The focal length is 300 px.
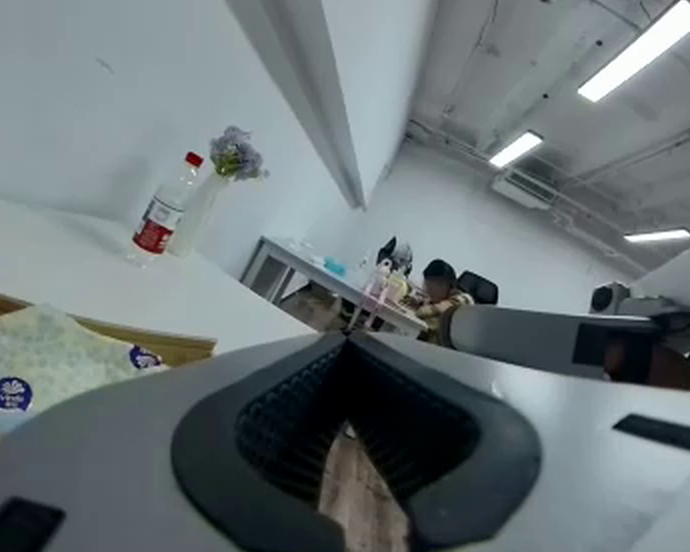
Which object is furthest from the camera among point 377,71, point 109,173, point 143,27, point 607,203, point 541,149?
point 607,203

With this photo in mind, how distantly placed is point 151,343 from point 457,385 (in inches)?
10.04

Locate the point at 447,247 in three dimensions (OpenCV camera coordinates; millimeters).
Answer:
(1671, -431, 4841)

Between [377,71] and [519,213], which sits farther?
[519,213]

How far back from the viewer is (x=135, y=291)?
424 millimetres

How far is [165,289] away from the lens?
492 mm

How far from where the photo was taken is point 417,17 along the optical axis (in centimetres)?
143.3

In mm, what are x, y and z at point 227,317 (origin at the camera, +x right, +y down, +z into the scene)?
(-212, 80, 544)

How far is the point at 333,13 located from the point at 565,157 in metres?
4.373

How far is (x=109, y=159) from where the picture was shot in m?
0.497

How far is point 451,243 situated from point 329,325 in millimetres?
2622

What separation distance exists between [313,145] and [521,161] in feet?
13.292

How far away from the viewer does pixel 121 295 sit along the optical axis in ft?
1.278

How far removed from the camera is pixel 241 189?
1110 mm

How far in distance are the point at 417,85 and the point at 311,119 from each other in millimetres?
2758

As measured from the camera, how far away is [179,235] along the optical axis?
633 mm

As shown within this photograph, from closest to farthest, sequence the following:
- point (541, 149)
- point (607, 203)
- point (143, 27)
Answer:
point (143, 27), point (541, 149), point (607, 203)

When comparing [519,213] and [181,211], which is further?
[519,213]

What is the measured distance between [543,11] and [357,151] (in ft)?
6.572

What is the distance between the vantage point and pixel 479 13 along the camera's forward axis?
176.0cm

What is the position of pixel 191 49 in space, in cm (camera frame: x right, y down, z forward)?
(-35.0, -48.2, 49.6)

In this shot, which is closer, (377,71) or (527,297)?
(377,71)

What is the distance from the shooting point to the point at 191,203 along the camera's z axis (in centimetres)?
62.1
